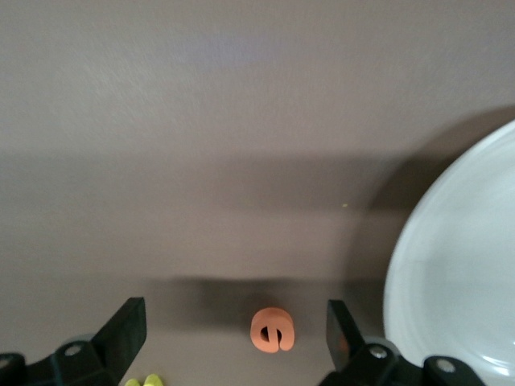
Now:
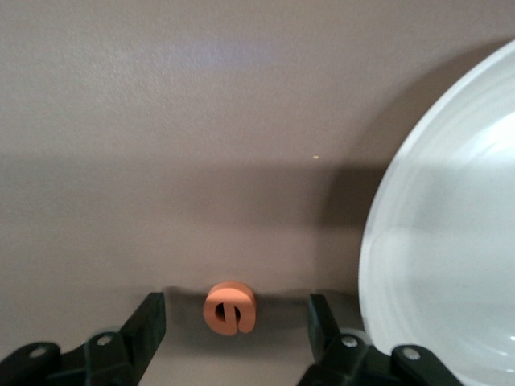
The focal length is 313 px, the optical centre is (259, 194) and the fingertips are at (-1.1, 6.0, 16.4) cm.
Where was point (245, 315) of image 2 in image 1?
[286, 335]
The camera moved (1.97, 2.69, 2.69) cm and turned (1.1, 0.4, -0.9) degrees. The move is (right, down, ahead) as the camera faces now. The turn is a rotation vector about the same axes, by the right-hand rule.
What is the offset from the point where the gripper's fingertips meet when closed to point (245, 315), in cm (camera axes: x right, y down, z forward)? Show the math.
Match in image 1: (286, 335)
Lens distortion: small
Without the rotation = (286, 335) rotated by (-1.1, -0.4, 0.9) degrees = (282, 343)
Shift in x = 282 - 245 = 37 px
Pixels from centre = 282 - 259 = 23 px
Depth = (focal length * move right - pixels from centre * move ahead) / shift = (313 * 1.97 - 23 * 2.69) / 37 = (616.61 - 61.87) / 37 = 554.74 / 37 = 15.0 cm
Right of the camera = (x - centre x) * depth / focal length = (245 - 259) * 15.0 / 313 = -0.7 cm
Down from the camera = (y - centre y) * depth / focal length = (315 - 194) * 15.0 / 313 = 5.8 cm
Offset = (right, down, depth) - fingertips = (-0.7, 5.8, 15.0) - (-1.1, 6.0, 16.4) = (0.4, -0.2, -1.4) cm
Between the fingers? yes
